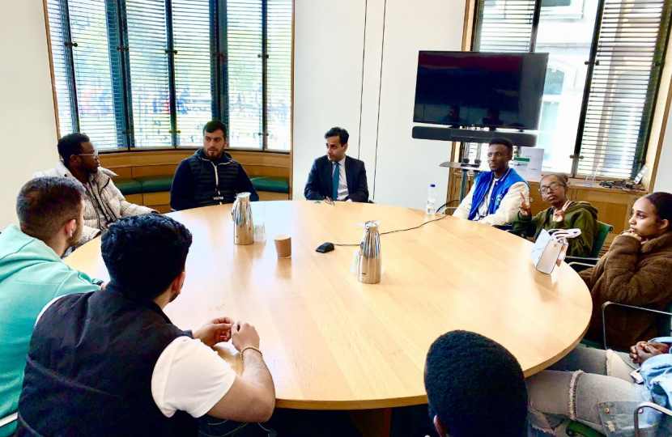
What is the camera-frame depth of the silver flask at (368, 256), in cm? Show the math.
Edges: (369, 220), (369, 284)
Real size across the line of sight ≈ 26.7 cm
Size in pixels = 284 − 220 = 64 px
Focal length ≈ 460 px
Distance = focal length × real size ÷ size in pixels = 460 × 26.7 ÷ 64 = 191.9 cm
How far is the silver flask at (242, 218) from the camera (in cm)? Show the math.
Edges: (240, 193), (244, 245)
Real size across the line of sight ≈ 26.8 cm
Size in pixels = √((244 − 240)² + (245 − 193)²) = 52 px
Distance = focal length × real size ÷ size in pixels = 460 × 26.8 ÷ 52 = 237.1 cm
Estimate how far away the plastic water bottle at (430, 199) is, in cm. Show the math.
Edges: (432, 183), (429, 215)
Real size across the line of sight ≈ 21.5 cm
Size in pixels = √((432 − 429)² + (215 − 183)²) = 32 px
Distance = focal length × real size ÷ size in pixels = 460 × 21.5 ÷ 32 = 309.1 cm
